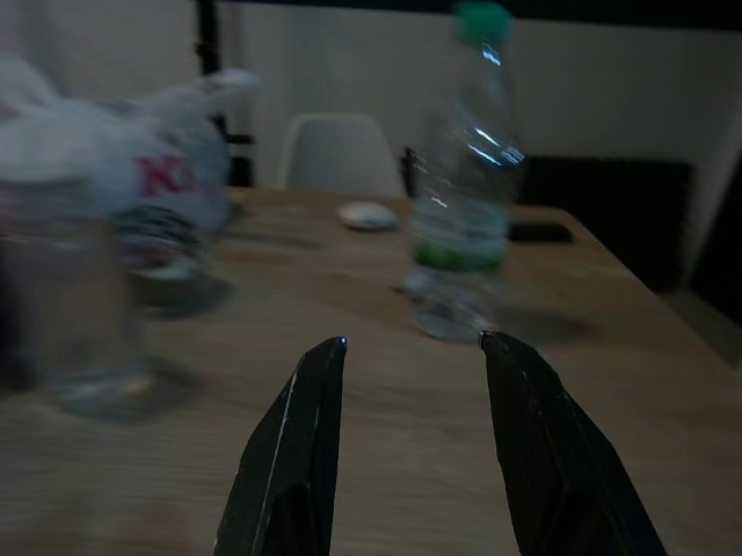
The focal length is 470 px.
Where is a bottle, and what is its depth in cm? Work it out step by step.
Pixel: (470, 165)
Edges: (418, 161), (519, 181)
Apparent span = √((519 − 418)² + (181 − 161)²) = 103 px
True span ≈ 6.8 cm
Distance = focal length × true span / apparent span = 470 × 6.8 / 103 = 31.0 cm
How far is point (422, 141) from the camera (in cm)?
31.7
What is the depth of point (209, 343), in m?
0.330
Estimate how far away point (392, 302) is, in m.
0.393
